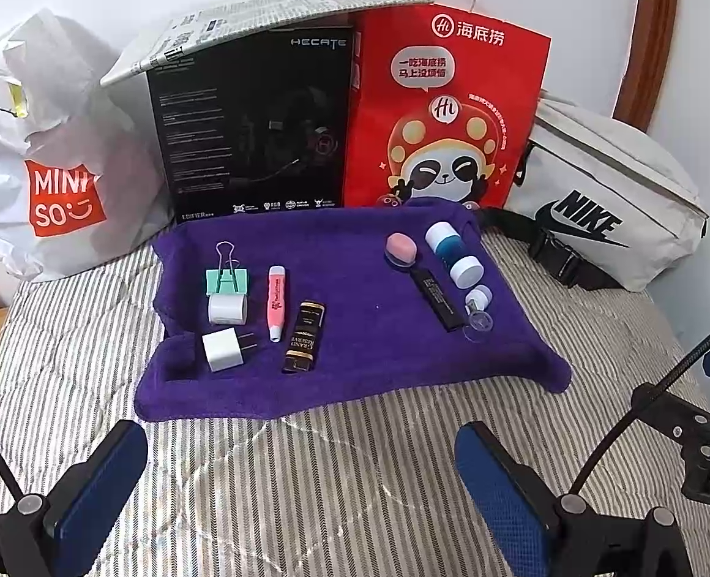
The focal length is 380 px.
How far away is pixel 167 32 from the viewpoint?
27.5cm

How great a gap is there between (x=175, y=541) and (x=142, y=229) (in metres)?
0.343

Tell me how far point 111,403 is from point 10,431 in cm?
12.0

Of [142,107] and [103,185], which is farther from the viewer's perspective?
[142,107]

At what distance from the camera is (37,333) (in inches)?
11.76

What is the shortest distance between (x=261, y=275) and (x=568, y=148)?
41.8cm

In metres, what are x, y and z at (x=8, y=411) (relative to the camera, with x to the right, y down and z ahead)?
(-0.333, 0.115, 0.233)

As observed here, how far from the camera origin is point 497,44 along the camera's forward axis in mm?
333

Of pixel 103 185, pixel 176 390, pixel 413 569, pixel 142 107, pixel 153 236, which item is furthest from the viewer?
pixel 153 236

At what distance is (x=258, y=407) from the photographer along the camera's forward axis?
0.270 meters

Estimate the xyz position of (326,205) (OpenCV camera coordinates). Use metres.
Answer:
(-0.034, -0.104, 0.463)

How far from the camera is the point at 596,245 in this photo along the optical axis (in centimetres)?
44.2

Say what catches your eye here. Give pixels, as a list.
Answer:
- purple towel (357, 356)

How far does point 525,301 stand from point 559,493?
22.2 cm

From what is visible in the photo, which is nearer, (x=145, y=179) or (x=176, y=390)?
(x=176, y=390)

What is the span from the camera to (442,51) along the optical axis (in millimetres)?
331

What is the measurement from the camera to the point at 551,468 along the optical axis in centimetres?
27.3

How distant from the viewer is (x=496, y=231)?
0.498 meters
